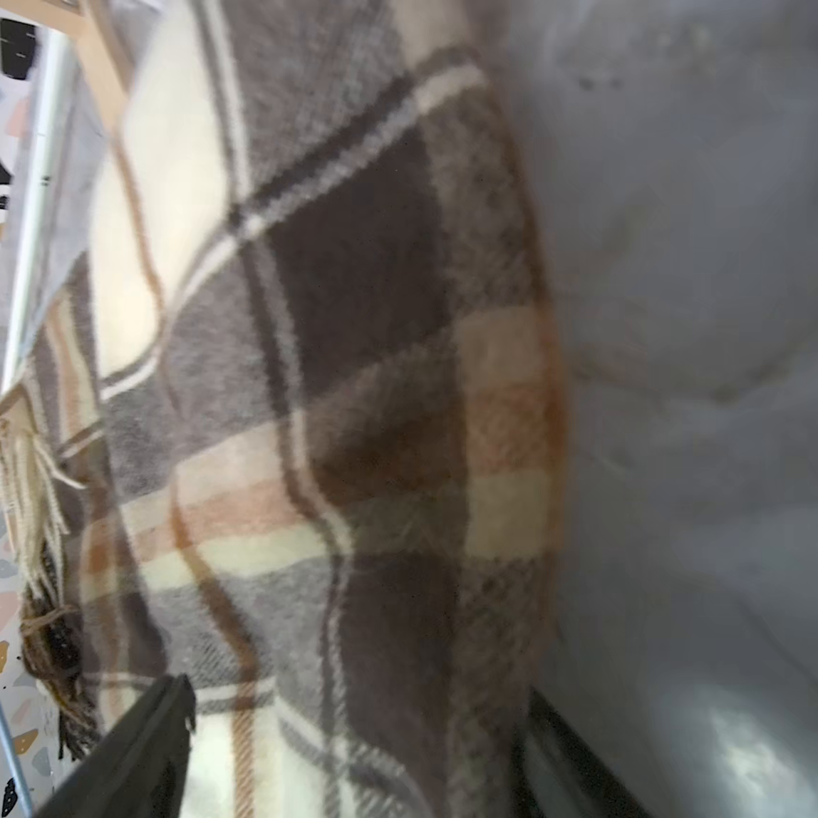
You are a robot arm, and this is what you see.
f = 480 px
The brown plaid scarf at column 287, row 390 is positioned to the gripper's left.
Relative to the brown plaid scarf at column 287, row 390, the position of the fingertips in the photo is lower.
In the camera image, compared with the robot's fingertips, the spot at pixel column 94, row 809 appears lower.
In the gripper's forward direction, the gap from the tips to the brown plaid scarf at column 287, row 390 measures 5.1 centimetres.
